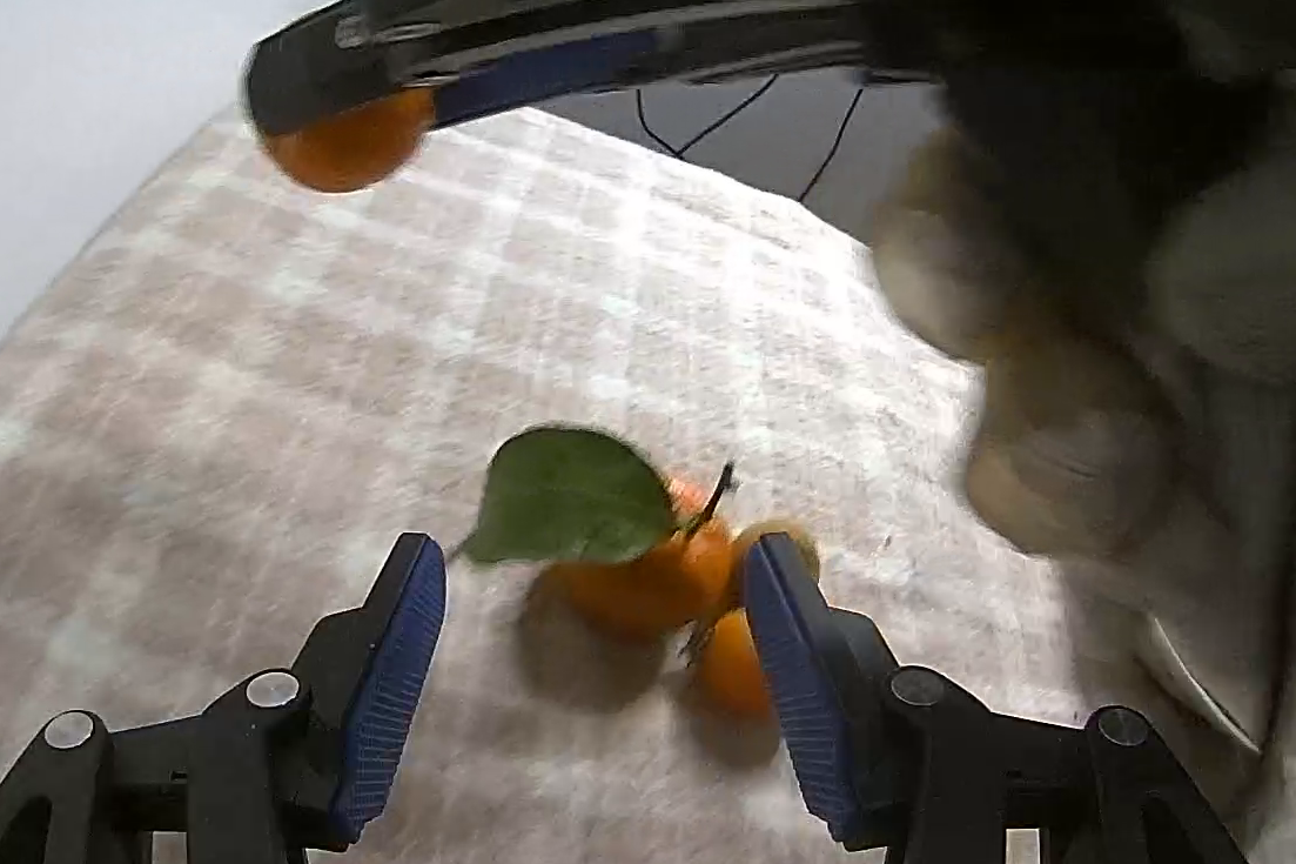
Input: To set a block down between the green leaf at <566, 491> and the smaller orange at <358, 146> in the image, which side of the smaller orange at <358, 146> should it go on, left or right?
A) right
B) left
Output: A
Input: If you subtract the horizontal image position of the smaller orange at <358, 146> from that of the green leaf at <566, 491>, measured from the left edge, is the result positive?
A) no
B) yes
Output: B
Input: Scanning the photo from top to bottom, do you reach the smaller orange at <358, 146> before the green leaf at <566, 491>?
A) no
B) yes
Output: B
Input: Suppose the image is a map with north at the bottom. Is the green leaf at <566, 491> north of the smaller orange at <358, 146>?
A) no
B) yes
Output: B
